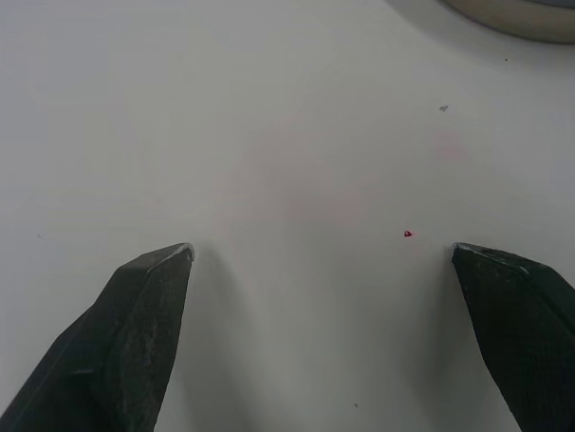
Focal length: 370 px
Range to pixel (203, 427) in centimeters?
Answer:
Approximately 9.4cm
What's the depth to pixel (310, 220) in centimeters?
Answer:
Approximately 10.7cm
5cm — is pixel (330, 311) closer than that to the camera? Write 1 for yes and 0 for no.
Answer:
0
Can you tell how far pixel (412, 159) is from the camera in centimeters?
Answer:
Approximately 10.8cm
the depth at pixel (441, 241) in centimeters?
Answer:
Approximately 10.1cm
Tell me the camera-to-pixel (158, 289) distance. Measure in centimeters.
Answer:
Approximately 7.8cm
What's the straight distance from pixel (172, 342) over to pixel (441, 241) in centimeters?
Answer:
Approximately 7.4cm
